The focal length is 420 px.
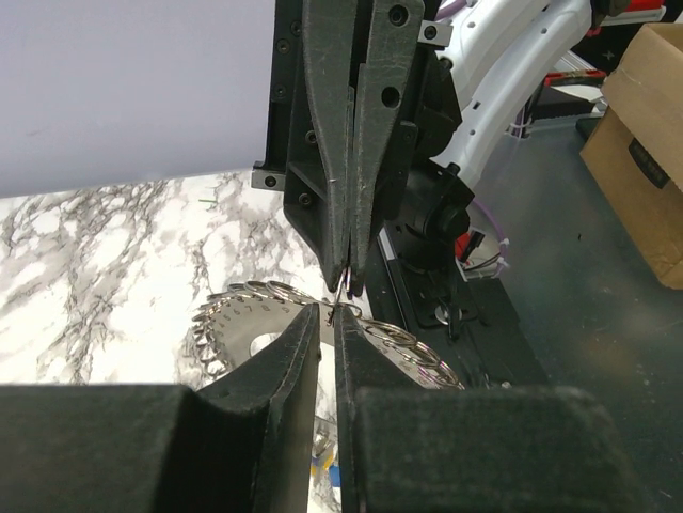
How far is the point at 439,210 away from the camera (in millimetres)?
414

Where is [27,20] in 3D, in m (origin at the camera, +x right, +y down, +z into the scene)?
(-0.405, -0.307, 0.529)

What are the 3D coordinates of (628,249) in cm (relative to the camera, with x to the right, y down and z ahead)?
(36.9, -1.6, 53.9)

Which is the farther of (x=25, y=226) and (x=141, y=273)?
(x=25, y=226)

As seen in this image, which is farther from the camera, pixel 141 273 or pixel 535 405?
pixel 141 273

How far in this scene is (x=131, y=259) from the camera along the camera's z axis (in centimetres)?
55.0

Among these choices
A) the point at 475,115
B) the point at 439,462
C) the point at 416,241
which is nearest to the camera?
the point at 439,462

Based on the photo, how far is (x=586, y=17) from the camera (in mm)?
376

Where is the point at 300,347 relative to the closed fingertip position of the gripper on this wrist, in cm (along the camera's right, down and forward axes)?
(-0.4, 0.2, -4.7)

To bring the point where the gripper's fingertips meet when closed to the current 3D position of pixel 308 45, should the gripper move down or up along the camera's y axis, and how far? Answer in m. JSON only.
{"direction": "up", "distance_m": 0.105}

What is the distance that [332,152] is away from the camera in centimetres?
15.9

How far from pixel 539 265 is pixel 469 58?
298 millimetres

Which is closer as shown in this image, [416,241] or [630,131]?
[416,241]

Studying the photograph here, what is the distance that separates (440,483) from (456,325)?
44.5 cm

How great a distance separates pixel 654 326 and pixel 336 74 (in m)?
0.480

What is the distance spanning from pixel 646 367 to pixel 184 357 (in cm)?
48.8

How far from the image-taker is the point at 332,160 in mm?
158

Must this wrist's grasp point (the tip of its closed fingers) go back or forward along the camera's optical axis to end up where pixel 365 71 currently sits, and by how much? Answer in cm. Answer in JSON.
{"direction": "forward", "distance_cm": 1.8}

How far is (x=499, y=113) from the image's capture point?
1.302 feet

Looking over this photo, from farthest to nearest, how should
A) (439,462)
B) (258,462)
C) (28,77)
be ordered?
(28,77)
(258,462)
(439,462)

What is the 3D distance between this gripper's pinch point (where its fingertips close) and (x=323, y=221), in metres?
0.042

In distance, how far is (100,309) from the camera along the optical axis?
496 mm

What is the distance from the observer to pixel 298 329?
0.118m

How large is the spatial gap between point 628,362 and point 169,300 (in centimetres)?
51.7

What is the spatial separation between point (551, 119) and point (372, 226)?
0.718 m

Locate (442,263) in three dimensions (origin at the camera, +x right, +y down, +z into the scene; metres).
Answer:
(0.117, 0.002, 0.500)

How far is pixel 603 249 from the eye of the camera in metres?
0.541
